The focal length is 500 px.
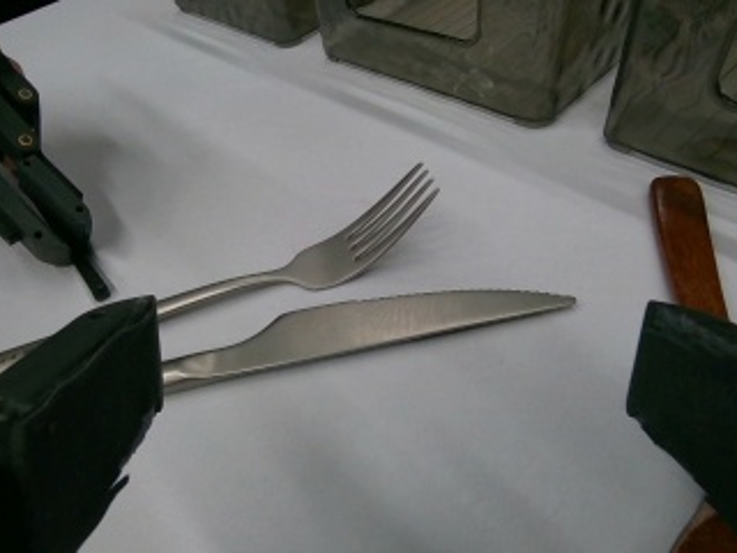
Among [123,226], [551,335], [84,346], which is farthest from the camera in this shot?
[123,226]

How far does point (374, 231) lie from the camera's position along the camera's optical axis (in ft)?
0.634

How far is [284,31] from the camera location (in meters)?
0.313

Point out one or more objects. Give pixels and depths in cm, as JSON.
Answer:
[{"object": "fork", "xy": [316, 263], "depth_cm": 19.0}, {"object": "knife", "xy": [374, 323], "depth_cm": 16.7}]

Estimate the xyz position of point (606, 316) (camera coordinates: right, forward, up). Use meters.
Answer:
(0.074, 0.159, -0.013)

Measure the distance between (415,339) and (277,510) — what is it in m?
0.066

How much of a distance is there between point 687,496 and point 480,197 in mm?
120

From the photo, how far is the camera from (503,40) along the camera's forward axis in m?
0.210

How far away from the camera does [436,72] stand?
0.245m

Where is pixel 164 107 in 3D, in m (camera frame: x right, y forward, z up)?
(-0.123, 0.295, 0.102)

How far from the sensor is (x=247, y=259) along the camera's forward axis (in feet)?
0.658

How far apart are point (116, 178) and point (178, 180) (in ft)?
0.127

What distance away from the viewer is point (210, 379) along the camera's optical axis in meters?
0.163

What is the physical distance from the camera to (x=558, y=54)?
0.205 m

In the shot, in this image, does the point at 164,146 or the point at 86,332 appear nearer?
the point at 86,332

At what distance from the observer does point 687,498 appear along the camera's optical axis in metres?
0.124

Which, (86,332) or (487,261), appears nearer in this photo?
(86,332)

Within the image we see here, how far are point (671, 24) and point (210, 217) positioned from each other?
7.39 inches
